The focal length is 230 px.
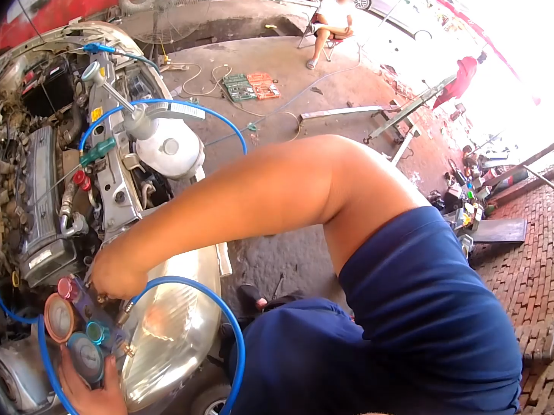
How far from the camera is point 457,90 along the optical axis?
1598 millimetres

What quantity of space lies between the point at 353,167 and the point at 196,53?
281.7 cm

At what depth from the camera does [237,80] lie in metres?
2.137

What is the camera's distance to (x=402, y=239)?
0.156m

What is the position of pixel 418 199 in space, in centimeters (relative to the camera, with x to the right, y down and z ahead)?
(12.8, -0.8, 18.5)

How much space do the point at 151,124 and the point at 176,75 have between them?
2193 mm

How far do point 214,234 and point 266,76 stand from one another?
2.548 m

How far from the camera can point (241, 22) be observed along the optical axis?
2921 millimetres

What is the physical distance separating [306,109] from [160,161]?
6.373ft

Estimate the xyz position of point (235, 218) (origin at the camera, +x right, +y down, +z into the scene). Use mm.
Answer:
(-38, 10, 209)

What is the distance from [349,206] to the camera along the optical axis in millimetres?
188

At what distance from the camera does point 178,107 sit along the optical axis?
17.51 inches

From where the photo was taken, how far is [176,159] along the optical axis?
1.895 ft

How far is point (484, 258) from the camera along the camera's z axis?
1960 millimetres

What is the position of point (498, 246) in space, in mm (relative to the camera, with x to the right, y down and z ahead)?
(2691, 471, 1860)

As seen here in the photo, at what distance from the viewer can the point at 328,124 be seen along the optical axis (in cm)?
220.4

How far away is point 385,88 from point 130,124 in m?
3.447

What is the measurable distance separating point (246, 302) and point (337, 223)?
1362mm
